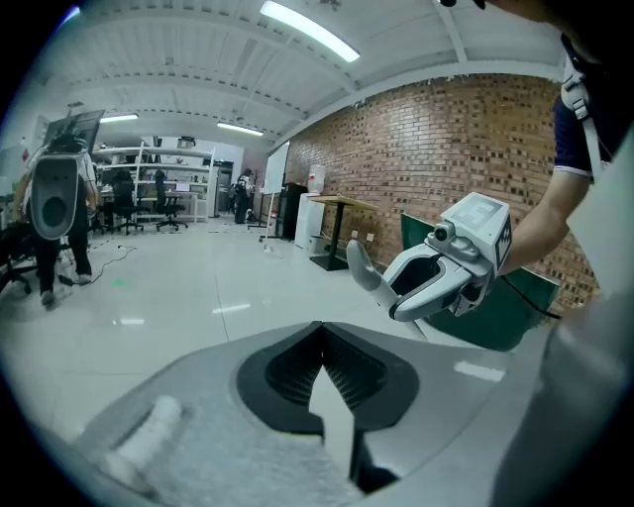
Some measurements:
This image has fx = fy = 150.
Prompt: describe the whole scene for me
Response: A wide fisheye view of a bright workshop or office with a shiny white floor, a brick wall on the right and shelves and office chairs at the back. Close to the camera are a gripper's jaws and a grey surface, and an arm on the right holds a grey and white gripper device. A person wearing a large grey device or pack stands on the left.

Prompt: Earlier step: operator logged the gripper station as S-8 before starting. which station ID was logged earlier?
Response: Station S-8

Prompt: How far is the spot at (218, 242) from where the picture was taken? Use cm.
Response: Approx. 193 cm

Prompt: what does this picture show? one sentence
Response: A fisheye view from a gripper in a bright indoor workspace, with a second hand-held gripper on the right and a person standing on the left.

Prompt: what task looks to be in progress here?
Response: Someone seems to be operating hand-held grippers over a grey surface, though the exact goal isn't clear.

